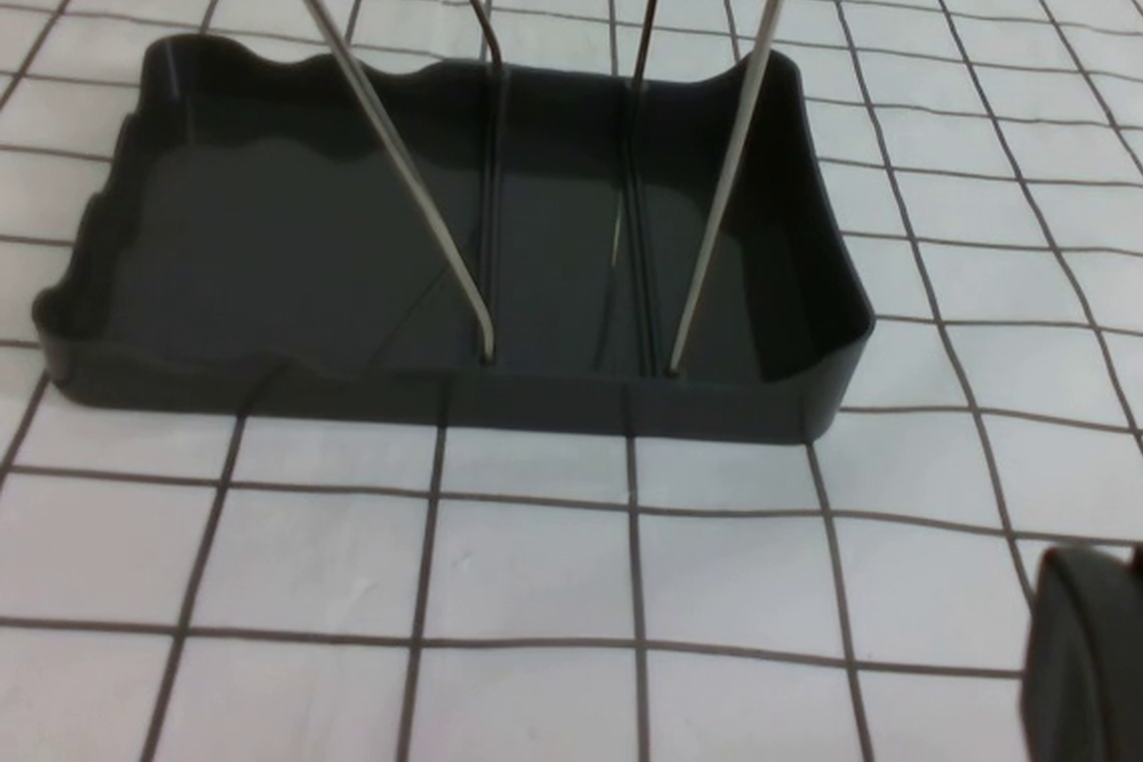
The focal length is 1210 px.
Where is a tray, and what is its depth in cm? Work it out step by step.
Location: (243, 243)
Edges: (82, 218), (848, 249)
Apparent span = √((848 - 82)² + (249 - 218)²) = 767 px
Real span ≈ 21.6 cm
Distance from the camera = focal length × real span / apparent span = 1210 × 21.6 / 767 = 34.1 cm
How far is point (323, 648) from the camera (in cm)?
26.6
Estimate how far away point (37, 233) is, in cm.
34.5
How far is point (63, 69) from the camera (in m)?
0.40
